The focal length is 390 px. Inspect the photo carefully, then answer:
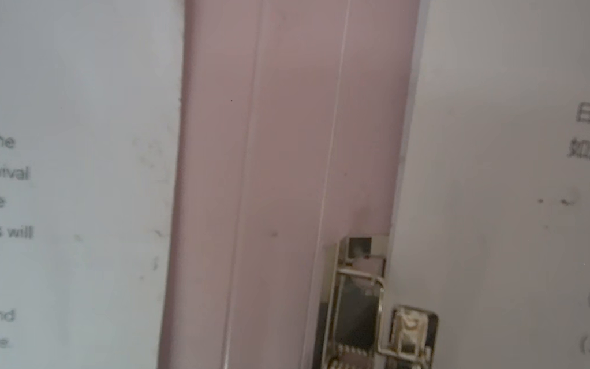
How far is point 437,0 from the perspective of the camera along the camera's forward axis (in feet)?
0.285

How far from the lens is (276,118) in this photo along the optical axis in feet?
0.314

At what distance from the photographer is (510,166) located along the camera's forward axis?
0.277 ft

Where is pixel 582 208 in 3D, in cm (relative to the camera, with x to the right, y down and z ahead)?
(6.2, 0.5, 8.2)

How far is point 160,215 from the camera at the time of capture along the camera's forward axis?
0.099 meters

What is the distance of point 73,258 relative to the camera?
0.324 feet

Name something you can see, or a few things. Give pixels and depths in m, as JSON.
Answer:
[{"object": "silver clip", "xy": [356, 344], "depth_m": 0.092}]

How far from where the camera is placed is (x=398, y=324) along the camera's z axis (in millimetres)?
90

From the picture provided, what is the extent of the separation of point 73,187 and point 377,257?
3.01 inches

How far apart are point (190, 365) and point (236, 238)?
0.113 ft

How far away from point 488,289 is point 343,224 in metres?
0.036

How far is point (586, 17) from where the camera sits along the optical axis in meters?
0.081

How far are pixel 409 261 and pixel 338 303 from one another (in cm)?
1.9

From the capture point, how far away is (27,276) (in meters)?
0.098

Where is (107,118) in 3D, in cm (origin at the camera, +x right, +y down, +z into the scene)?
(-4.6, -1.5, 9.8)
